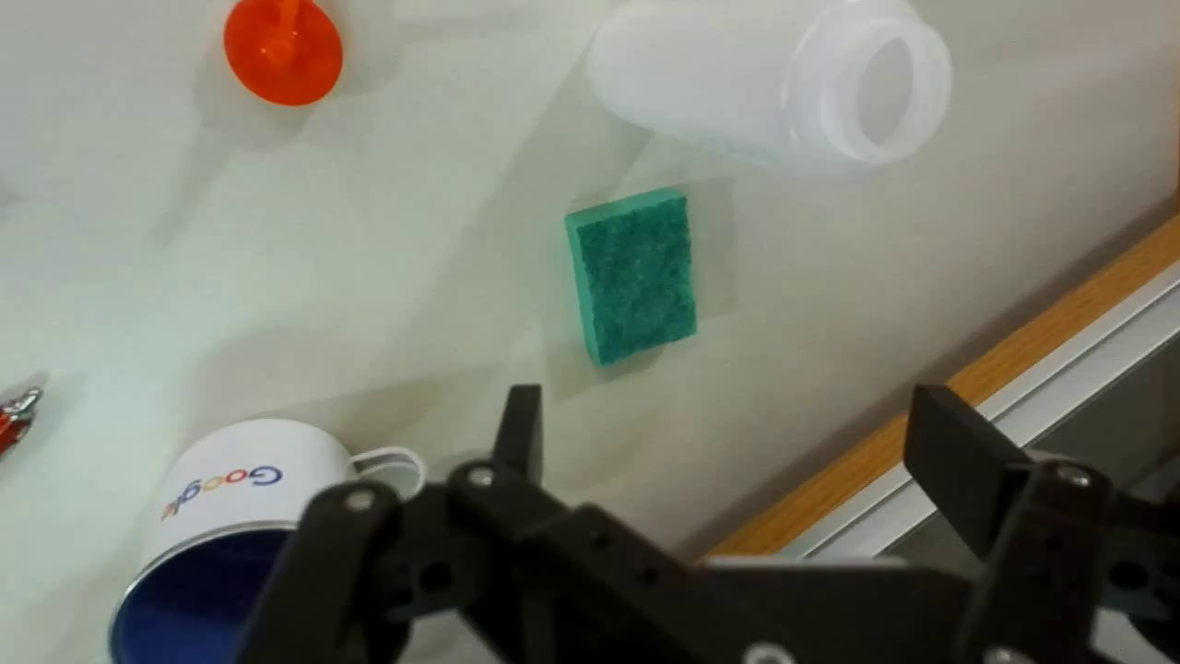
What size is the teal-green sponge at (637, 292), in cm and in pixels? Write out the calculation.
Actual size ≈ 8.3 cm
Endpoints: (623, 199), (647, 349)
Size in pixels = √((647 - 623)² + (349 - 199)²) = 152 px
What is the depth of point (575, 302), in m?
0.362
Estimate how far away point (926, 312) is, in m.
0.468
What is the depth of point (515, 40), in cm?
29.4
